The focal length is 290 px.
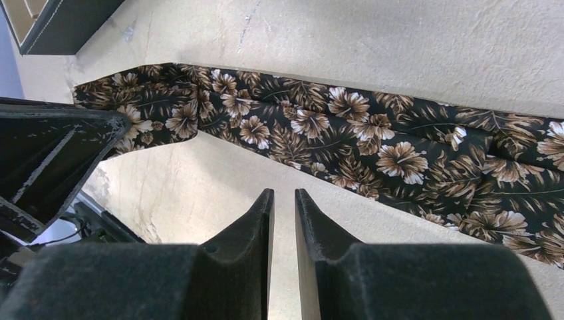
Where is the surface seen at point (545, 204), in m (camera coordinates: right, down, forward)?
(0.109, 0.017, 0.121)

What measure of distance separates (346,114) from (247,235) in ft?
0.336

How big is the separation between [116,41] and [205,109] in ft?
0.457

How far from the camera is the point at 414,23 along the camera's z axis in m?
0.138

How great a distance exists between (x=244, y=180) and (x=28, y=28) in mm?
265

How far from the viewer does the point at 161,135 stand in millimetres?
209

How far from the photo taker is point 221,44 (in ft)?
0.682

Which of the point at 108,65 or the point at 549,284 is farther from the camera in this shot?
the point at 108,65

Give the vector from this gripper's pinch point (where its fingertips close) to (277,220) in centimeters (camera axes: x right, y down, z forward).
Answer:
(-0.6, 2.8, 7.7)

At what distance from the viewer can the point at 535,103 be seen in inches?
4.77

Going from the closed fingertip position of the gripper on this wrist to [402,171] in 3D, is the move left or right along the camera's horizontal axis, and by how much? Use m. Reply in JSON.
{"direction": "right", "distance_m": 0.061}

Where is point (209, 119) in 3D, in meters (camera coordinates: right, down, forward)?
(-0.061, -0.036, 0.225)

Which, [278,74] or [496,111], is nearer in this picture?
[496,111]

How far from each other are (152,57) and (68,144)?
0.130 m

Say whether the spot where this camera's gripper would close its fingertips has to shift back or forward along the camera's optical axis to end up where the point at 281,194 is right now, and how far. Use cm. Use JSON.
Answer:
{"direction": "forward", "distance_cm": 6.7}

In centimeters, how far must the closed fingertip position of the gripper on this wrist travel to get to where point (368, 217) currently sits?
6.4

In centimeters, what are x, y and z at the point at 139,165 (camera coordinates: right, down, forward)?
(-16.6, 0.1, 32.3)

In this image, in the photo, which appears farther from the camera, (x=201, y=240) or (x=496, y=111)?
(x=201, y=240)

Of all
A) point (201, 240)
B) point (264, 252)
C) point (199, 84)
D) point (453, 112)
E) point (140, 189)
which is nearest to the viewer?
point (264, 252)

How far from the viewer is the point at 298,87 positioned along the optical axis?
0.175 m

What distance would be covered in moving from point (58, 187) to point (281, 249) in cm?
15.3

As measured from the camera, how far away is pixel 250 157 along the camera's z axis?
0.732ft

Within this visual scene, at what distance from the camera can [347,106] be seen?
0.161m

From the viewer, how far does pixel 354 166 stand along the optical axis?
0.163 m

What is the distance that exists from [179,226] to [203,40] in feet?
0.636

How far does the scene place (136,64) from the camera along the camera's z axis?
272 mm

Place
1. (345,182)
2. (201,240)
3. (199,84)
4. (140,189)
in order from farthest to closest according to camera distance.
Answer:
(140,189), (201,240), (199,84), (345,182)
